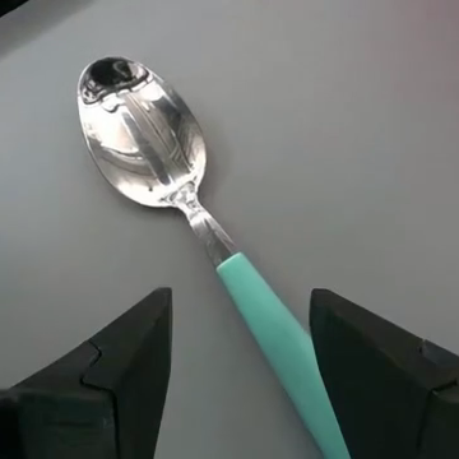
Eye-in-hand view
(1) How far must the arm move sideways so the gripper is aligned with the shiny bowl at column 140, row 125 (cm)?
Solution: 3.2 to the left
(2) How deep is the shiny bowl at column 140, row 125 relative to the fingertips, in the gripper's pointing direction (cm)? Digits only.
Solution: 5.0
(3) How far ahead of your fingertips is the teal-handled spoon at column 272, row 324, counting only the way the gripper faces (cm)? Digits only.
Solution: 0.9
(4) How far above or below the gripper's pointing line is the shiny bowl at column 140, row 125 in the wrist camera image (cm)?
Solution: 4.2 up
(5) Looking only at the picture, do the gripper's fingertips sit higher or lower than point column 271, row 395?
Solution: higher
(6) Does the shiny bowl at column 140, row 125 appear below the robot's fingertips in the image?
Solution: no
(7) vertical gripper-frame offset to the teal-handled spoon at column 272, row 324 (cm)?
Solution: 1.2 down
